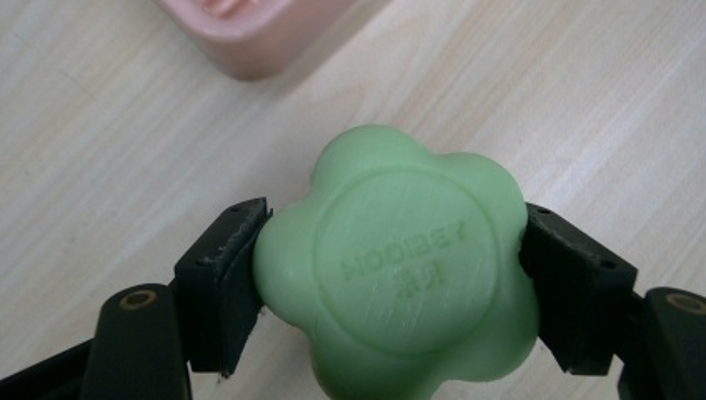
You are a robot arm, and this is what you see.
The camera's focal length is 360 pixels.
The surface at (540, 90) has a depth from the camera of 155 mm.
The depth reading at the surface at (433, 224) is 74 mm.
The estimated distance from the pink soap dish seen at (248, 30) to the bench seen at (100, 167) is 89 mm.
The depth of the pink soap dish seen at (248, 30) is 123 mm.
